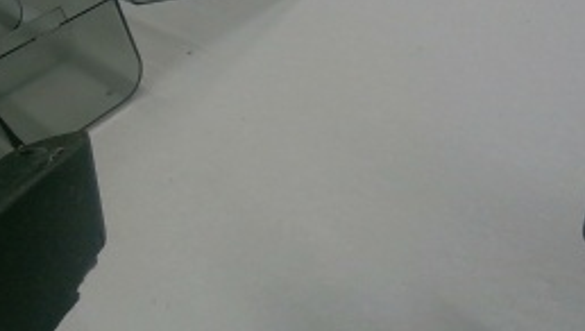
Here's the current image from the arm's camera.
| depth of the spot at pixel (357,64) (millimetres) | 212 |
| which nearer the spot at pixel (123,236) or the spot at pixel (277,17) | spot at pixel (123,236) |
| estimated depth of the spot at pixel (320,180) (millimetres) | 169 |
| depth reading for the spot at pixel (239,37) (millimetres) | 243 |
